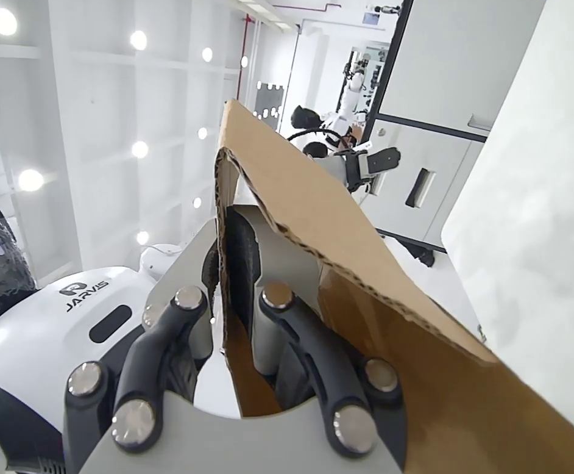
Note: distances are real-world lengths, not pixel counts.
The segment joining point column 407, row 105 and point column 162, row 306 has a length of 95.1 cm.
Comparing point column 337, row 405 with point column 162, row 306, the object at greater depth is point column 162, row 306.
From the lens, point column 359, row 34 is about 555.2 cm away.
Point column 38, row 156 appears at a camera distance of 360.2 cm.
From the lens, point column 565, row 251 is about 31.2 cm away.
